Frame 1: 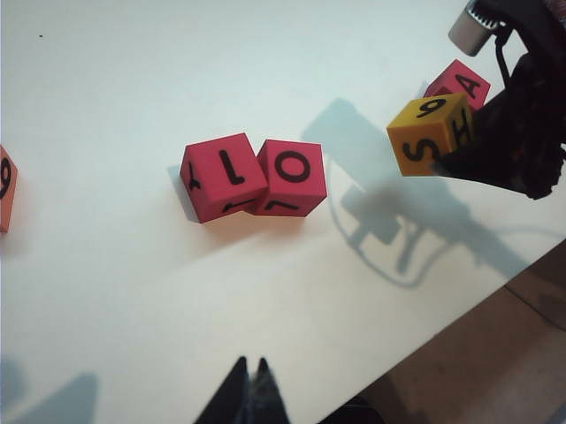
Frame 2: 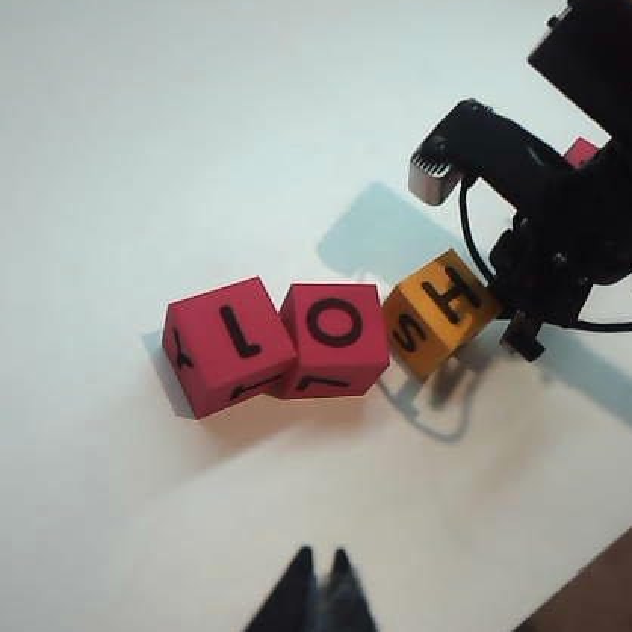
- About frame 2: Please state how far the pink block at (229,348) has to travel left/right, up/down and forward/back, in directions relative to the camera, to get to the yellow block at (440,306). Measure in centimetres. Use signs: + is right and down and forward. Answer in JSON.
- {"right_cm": 10.8, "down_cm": -2.1, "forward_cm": 4.7}
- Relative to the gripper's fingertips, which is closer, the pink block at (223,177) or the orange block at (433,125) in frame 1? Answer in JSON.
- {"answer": "pink block"}
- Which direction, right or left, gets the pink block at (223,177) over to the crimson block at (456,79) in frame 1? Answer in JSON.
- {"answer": "right"}
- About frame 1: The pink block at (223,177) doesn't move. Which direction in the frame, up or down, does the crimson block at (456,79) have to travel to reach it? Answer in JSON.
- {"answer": "down"}
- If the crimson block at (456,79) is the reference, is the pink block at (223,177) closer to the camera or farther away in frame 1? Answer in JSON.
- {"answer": "closer"}
